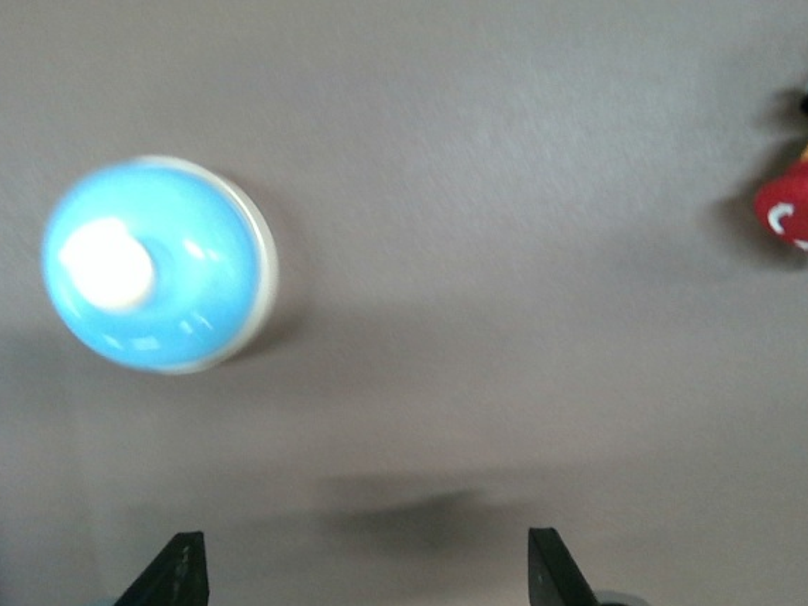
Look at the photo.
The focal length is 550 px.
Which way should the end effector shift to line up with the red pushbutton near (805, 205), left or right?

right

